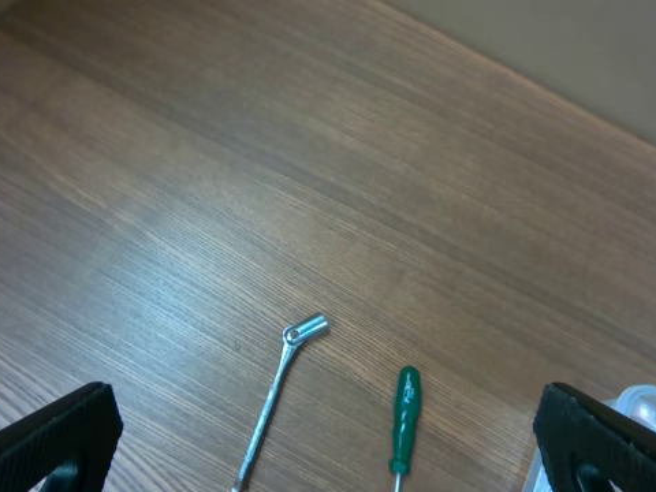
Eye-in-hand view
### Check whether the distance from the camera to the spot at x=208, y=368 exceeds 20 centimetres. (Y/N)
Y

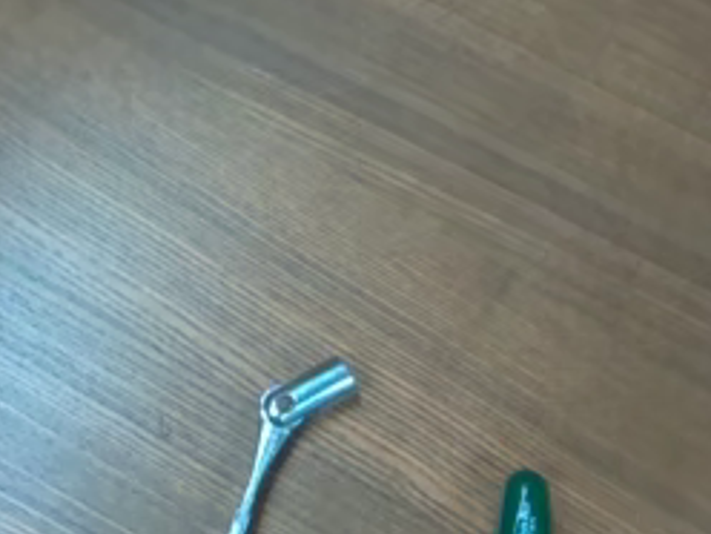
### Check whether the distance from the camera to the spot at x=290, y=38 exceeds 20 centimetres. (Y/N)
Y

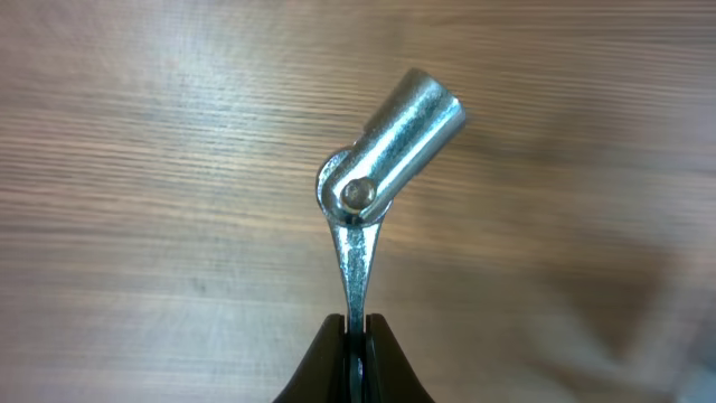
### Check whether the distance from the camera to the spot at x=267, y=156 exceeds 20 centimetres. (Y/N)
N

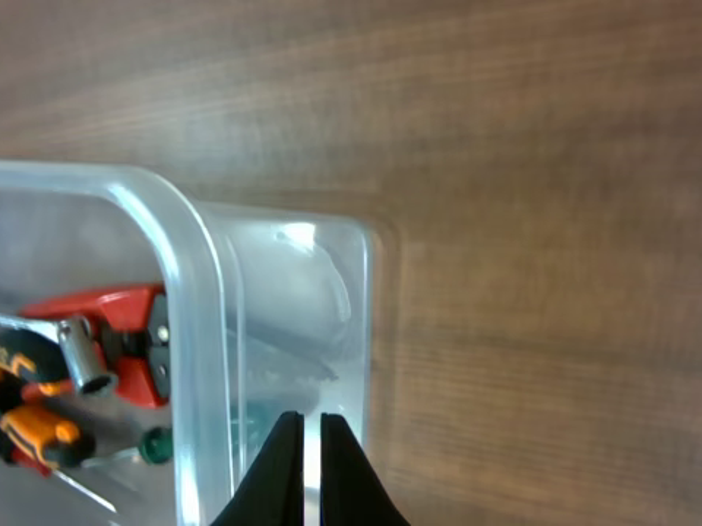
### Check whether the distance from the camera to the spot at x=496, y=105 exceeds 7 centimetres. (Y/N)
Y

